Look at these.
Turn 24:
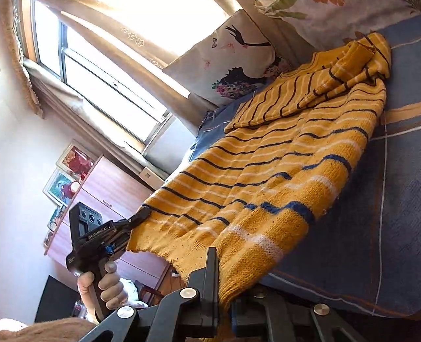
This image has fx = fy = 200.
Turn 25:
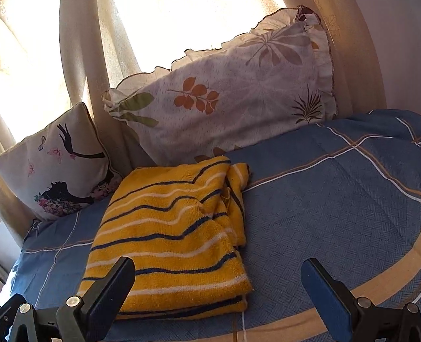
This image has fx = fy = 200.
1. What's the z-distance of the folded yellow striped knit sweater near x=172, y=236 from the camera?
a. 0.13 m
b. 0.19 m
b.
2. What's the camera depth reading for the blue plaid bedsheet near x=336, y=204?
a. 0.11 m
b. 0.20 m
b.
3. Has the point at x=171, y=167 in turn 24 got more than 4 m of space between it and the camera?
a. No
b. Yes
a.
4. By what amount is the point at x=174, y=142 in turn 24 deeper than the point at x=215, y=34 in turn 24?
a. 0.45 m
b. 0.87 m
b.
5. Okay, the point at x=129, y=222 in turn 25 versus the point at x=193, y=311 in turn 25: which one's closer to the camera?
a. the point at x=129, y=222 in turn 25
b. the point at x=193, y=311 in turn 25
b.
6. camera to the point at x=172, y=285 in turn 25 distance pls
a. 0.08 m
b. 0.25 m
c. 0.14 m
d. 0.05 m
c.
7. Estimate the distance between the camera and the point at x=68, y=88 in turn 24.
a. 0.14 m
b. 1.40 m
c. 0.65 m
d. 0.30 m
b.
